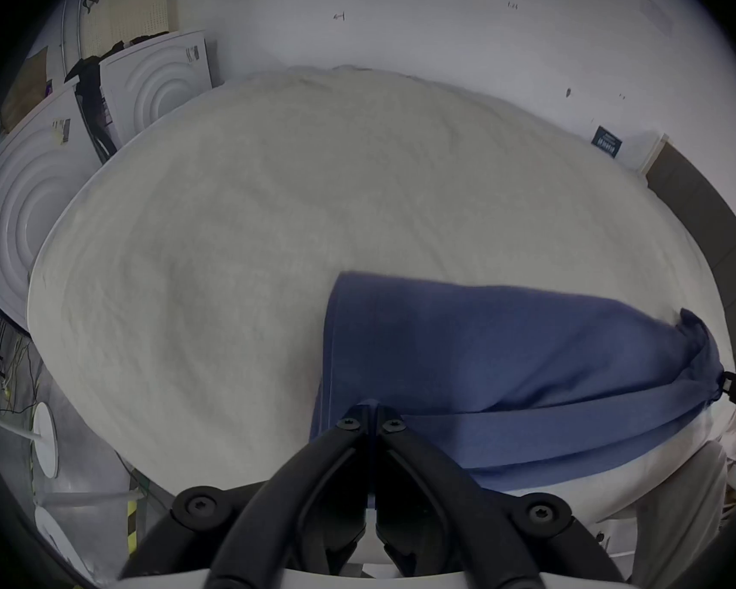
Query: Okay, the spot at 337,392 versus the spot at 436,314: which one's closer to the camera?
Result: Closer: the spot at 337,392
Query: Estimate the camera's range to the spot at 414,441. Roughly is fine.
Result: Depth: 7 centimeters.
Query: Could you estimate how far the spot at 281,118 is from the camera? Roughly is fine.
Result: Maybe 31 centimeters.
Query: Is the spot at 527,115 nearer the camera than the spot at 330,308 is? (Y/N)
Result: N.
